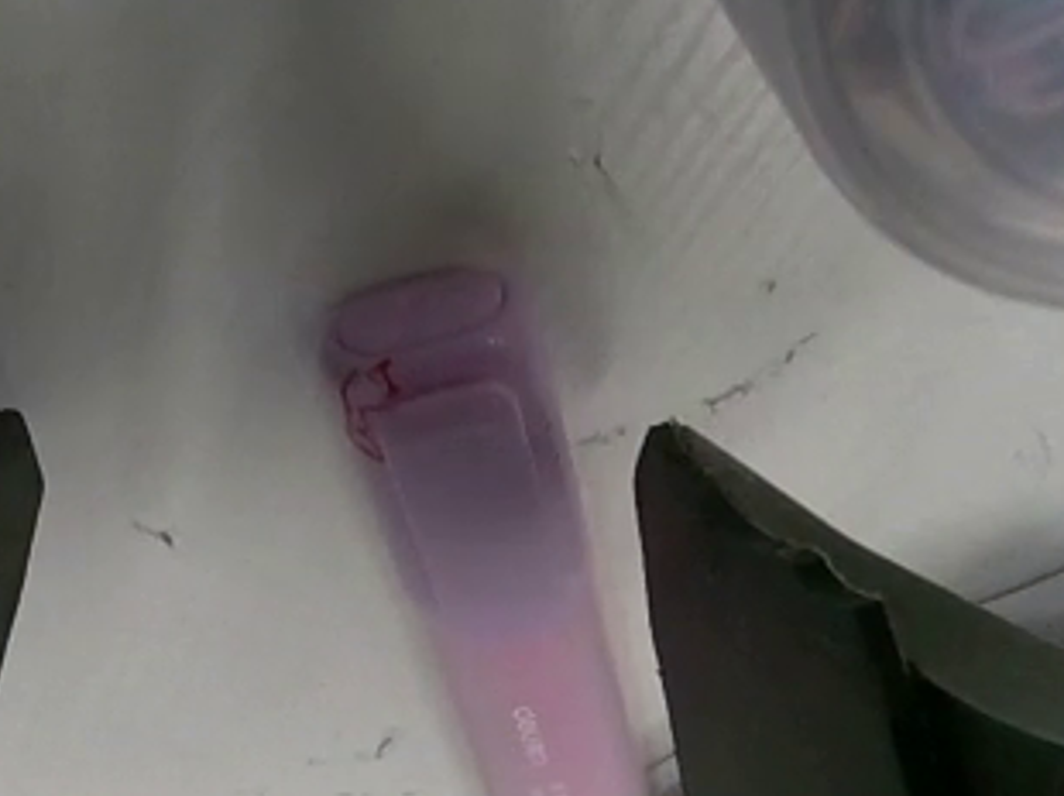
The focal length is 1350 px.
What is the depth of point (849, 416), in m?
0.17
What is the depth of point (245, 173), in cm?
13.9
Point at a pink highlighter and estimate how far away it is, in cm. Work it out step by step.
Location: (499, 615)
Edge pixels: (416, 612), (590, 560)
Size in pixels = sqrt((590 - 416)^2 + (612 - 560)^2) = 182 px
Actual size ≈ 2.2 cm
Depth = focal length * actual size / size in pixels = 1350 * 2.2 / 182 = 16.3 cm
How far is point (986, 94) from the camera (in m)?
0.09
